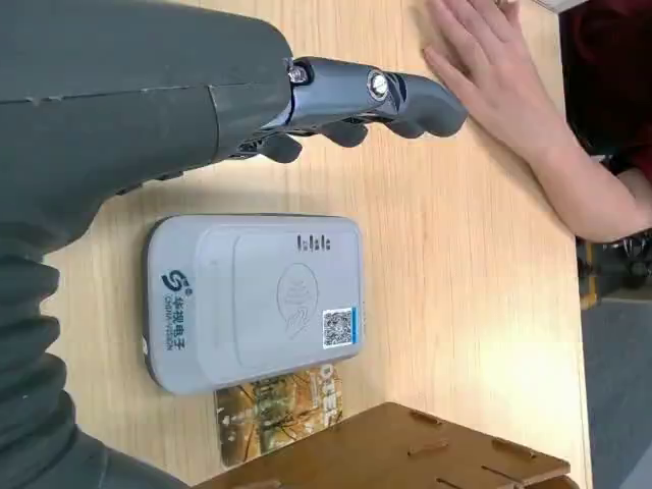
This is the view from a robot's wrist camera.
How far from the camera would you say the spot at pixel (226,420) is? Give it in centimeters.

27.2 cm

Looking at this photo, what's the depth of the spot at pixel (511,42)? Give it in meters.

0.384 m

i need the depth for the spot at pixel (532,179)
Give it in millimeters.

483 mm

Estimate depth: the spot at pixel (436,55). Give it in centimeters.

37.9 cm

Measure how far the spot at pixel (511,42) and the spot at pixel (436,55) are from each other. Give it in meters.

0.074 m

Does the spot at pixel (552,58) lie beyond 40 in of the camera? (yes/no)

no

